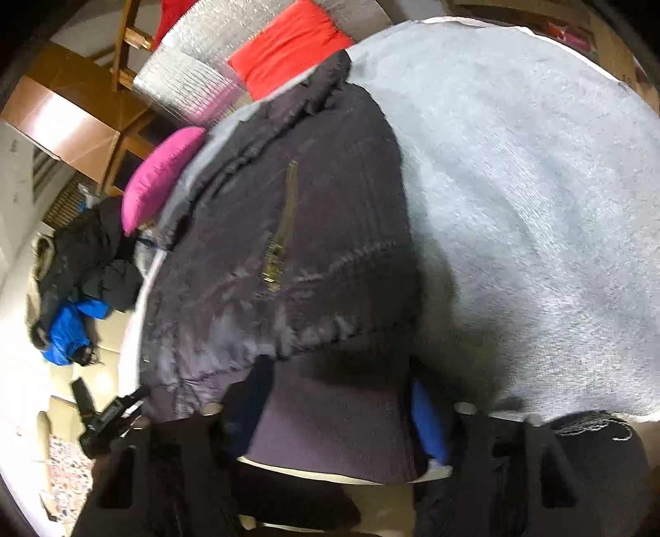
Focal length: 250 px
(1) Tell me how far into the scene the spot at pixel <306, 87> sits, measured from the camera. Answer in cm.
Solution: 25.1 centimetres
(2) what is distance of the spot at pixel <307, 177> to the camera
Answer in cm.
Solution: 18.5 centimetres
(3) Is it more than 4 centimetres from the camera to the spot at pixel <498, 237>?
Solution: yes
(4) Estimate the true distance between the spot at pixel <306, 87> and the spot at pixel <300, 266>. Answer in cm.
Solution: 27.4 centimetres
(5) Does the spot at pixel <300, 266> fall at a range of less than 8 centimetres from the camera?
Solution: no
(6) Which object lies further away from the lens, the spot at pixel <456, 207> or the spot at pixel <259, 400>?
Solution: the spot at pixel <456, 207>
